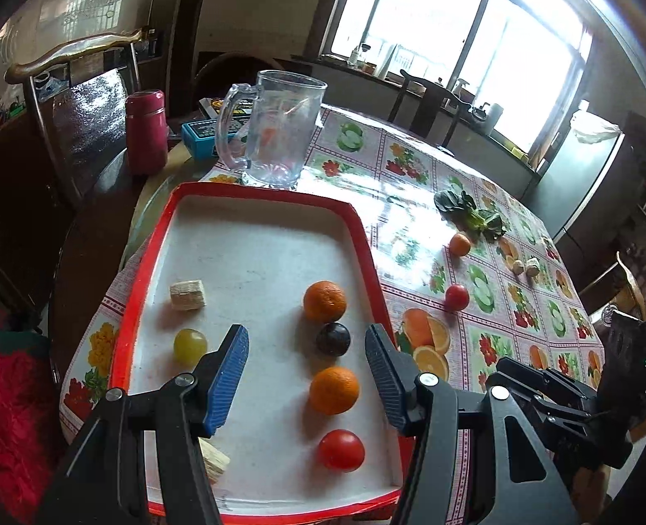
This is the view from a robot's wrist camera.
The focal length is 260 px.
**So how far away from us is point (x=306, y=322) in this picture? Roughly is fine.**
218 mm

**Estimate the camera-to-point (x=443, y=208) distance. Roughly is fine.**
432 mm

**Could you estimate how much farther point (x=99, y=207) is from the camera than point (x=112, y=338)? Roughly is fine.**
109 mm

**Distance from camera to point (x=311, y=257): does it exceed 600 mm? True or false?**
false

